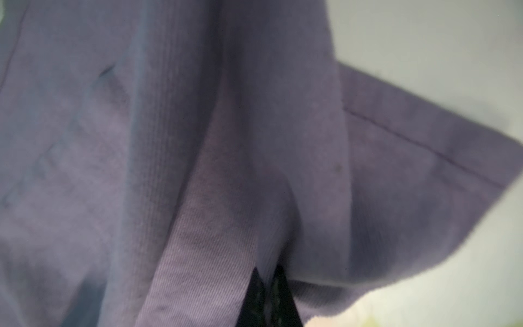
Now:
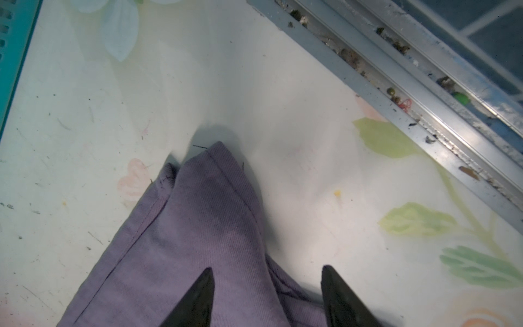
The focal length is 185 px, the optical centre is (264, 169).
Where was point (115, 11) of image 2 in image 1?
out of view
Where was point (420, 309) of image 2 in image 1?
out of view
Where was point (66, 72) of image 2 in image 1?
out of view
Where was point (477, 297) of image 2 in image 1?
out of view
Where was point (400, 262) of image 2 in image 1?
out of view
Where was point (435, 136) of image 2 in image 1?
out of view
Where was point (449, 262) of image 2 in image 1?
out of view
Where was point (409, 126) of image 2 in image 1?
out of view
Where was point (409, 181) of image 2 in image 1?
out of view
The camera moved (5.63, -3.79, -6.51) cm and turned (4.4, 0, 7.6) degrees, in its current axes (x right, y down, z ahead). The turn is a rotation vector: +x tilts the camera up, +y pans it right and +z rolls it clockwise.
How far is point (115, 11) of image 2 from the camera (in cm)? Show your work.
In image 1: out of view, so can't triangulate
Depth by eye ≈ 14.0 cm
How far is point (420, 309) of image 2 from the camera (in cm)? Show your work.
In image 1: out of view, so can't triangulate
Depth by eye ≈ 12.9 cm
